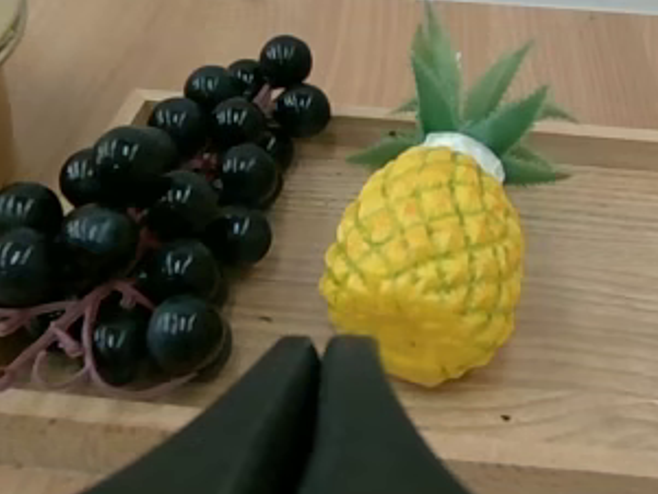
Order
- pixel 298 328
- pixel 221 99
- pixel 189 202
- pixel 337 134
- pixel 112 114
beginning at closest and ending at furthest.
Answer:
pixel 189 202
pixel 298 328
pixel 221 99
pixel 337 134
pixel 112 114

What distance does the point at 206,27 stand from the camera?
44.7 cm

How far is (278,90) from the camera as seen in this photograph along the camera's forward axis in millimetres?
329

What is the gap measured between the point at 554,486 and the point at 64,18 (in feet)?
1.175

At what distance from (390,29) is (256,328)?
0.221 m

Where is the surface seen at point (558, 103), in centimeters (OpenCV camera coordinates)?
(10.8, -6.7, 38.5)

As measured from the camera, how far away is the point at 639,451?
0.733 ft

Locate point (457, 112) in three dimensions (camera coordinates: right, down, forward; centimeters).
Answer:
(4.3, -4.5, 27.9)

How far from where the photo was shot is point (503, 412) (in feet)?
0.830

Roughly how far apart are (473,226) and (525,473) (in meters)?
0.066

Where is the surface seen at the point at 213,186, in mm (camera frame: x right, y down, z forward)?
(-38, -20, 286)

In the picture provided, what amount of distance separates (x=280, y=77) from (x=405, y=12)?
158mm

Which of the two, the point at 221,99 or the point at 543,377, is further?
the point at 221,99

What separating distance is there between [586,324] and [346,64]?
0.647 ft

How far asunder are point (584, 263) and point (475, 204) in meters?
0.080

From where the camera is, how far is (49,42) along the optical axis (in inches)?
17.25

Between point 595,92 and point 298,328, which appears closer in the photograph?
point 298,328

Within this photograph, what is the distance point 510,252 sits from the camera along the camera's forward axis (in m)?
0.236

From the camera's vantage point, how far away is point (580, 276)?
0.956 ft

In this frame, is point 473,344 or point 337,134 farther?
point 337,134

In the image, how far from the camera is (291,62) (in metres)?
0.322

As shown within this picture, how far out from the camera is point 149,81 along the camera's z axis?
40.9 cm

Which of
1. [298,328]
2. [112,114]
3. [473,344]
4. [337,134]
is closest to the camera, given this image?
[473,344]
